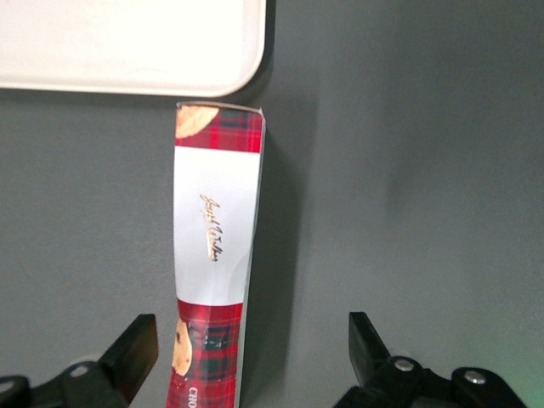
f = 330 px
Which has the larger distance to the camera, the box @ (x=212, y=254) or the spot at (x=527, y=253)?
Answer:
spot at (x=527, y=253)
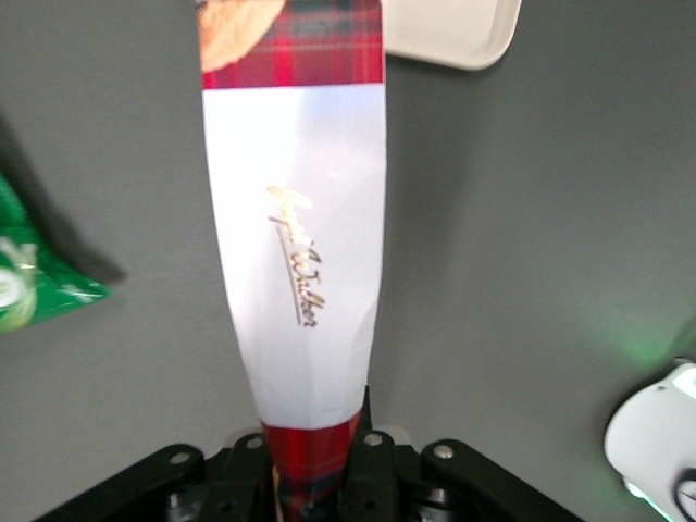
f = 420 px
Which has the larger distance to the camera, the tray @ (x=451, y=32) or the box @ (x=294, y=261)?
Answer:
tray
